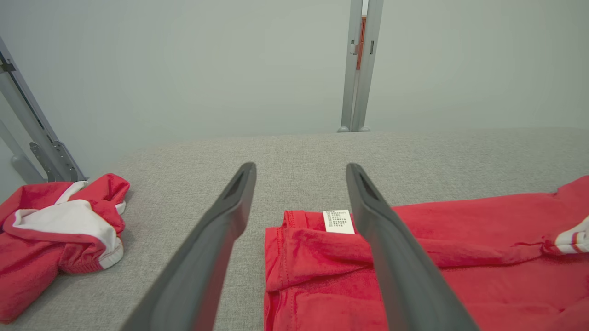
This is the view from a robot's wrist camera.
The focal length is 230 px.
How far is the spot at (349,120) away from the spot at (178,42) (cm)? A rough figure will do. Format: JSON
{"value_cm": 55}
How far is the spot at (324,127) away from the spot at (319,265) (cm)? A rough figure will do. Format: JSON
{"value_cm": 60}
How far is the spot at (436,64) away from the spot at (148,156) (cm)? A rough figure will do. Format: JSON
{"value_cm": 76}
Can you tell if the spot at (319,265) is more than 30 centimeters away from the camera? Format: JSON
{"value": false}
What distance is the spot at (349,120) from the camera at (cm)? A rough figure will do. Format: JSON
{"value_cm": 74}
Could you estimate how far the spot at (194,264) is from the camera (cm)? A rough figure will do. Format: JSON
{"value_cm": 6}
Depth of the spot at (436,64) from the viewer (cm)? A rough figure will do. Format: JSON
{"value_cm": 64}
